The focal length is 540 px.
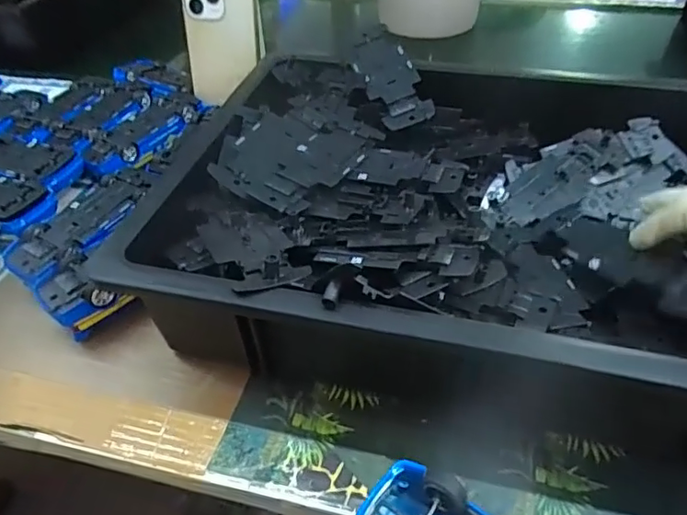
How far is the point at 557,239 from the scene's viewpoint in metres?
0.396

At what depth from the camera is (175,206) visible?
361 millimetres

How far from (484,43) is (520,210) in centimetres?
66.2

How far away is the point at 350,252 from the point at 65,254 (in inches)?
8.76

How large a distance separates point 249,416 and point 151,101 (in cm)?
37.8

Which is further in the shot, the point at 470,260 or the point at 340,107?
the point at 340,107

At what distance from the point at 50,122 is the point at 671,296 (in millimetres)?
571

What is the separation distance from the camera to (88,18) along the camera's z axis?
85.2 cm

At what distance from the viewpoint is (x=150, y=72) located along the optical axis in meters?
0.625

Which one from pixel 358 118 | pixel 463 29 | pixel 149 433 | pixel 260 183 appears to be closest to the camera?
pixel 149 433

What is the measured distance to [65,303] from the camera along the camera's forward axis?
36.8 centimetres

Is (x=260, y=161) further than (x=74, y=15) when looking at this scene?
No

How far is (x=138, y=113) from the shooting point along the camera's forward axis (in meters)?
0.552

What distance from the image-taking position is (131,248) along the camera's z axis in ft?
1.062

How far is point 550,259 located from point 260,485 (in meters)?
0.249

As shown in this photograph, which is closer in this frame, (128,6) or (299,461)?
(299,461)

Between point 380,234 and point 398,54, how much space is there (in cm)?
22.7

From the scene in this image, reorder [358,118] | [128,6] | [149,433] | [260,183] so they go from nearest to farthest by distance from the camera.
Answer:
[149,433] → [260,183] → [358,118] → [128,6]

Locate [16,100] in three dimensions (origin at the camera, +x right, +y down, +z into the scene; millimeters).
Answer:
(-362, -174, 595)

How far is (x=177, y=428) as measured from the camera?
0.336 metres

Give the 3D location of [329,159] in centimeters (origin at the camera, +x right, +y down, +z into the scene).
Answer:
(-1.0, -7.2, 39.6)

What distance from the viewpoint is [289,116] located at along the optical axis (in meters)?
0.428

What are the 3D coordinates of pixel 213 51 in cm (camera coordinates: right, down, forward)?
(-13.2, -20.9, 54.7)
